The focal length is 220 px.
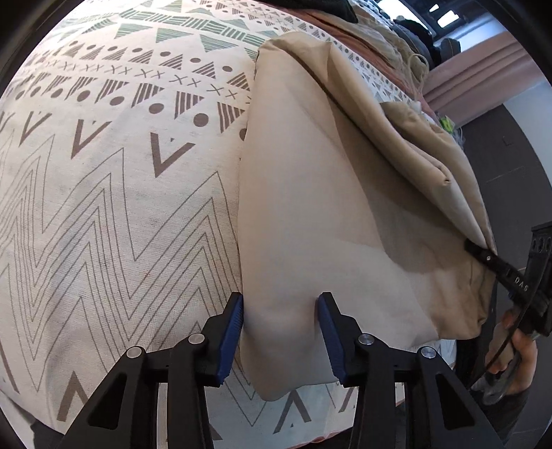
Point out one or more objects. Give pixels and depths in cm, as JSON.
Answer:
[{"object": "beige garment", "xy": [313, 194], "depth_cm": 15.8}]

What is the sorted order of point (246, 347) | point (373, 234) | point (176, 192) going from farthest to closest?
point (373, 234) > point (176, 192) > point (246, 347)

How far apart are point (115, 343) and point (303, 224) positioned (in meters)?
0.147

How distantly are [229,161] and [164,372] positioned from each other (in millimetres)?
153

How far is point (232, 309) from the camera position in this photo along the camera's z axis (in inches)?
3.89

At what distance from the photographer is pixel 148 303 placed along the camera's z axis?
109mm

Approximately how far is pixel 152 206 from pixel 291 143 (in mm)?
113

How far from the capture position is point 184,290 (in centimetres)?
12.4

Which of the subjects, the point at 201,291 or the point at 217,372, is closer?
the point at 217,372

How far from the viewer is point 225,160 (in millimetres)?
168

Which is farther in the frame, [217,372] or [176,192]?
[176,192]

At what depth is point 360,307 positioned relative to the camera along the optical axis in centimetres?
14.8

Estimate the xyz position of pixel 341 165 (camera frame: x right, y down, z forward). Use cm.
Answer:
(5.8, -5.4, 18.2)

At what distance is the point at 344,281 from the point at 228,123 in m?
0.167

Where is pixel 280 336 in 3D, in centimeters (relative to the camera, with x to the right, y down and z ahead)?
(0.3, 6.6, 11.5)

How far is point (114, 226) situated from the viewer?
0.370 feet

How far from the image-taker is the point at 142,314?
0.105 m

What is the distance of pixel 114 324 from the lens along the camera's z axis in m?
0.094
